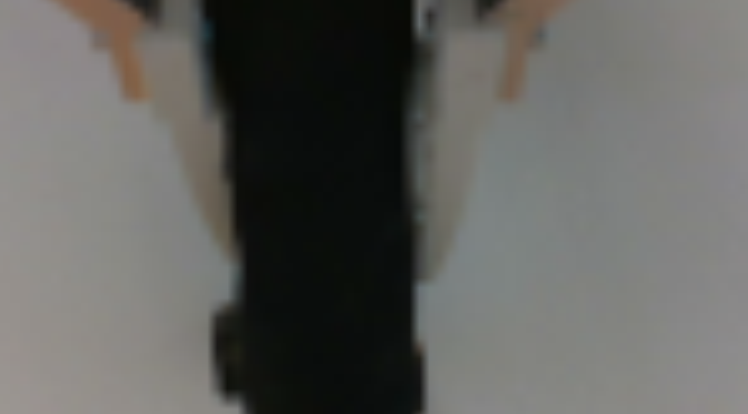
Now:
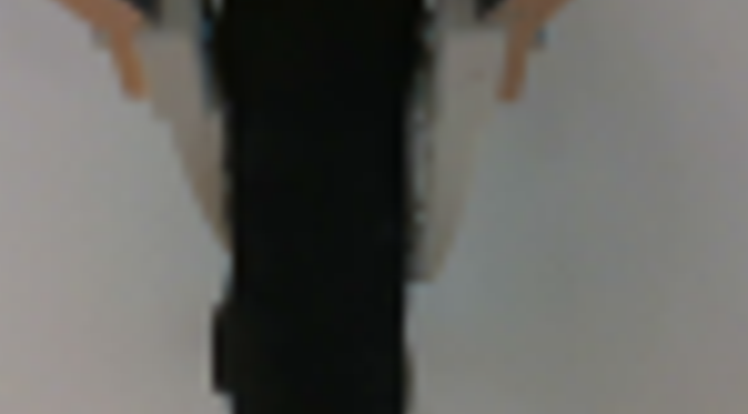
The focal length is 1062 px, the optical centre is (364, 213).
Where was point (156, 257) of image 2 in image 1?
out of view
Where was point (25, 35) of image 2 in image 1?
out of view
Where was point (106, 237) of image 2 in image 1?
out of view
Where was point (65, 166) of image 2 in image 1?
out of view
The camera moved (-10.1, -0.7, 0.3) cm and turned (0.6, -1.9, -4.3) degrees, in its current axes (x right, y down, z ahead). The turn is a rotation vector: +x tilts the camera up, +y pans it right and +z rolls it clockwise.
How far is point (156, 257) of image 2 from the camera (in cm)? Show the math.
Same point in image 1: out of view, so can't triangulate
Estimated depth ≈ 42.5 cm
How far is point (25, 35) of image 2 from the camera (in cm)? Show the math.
Same point in image 1: out of view, so can't triangulate
Estimated depth ≈ 41.5 cm
